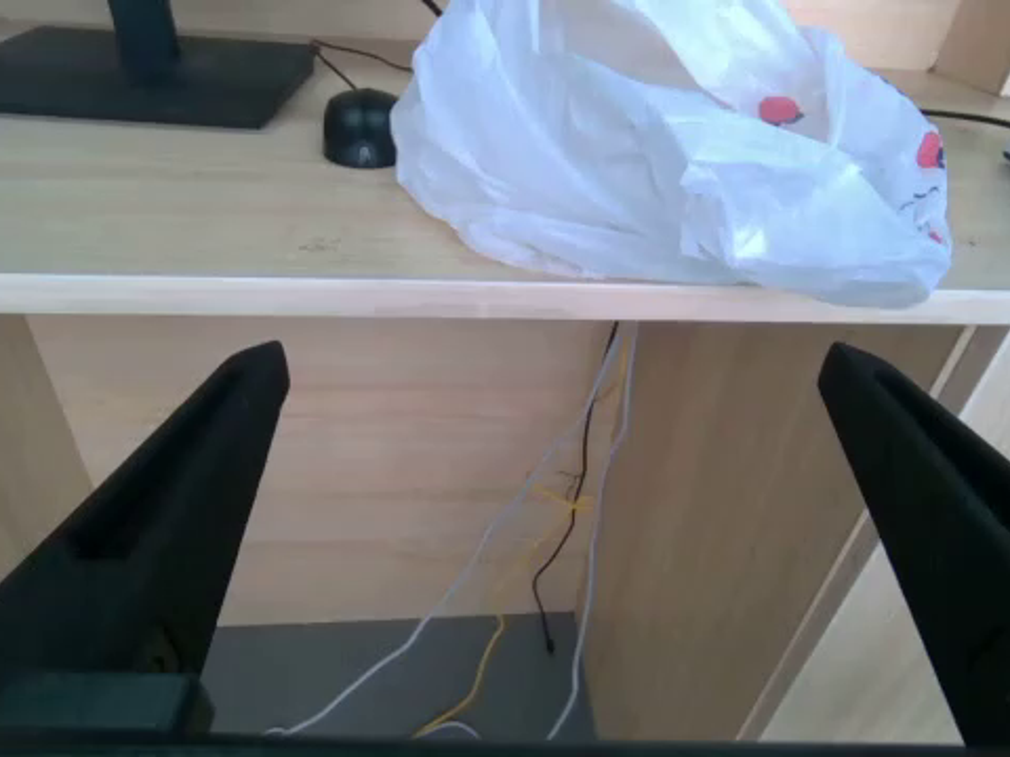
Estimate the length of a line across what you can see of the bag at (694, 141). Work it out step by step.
True size ≈ 28.4 cm
Opposite edges: (394, 111), (945, 166)
Size in the image = √((945 - 394)² + (166 - 111)²) = 554 px
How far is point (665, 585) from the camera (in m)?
0.741
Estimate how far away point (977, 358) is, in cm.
36.3
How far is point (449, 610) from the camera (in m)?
1.118
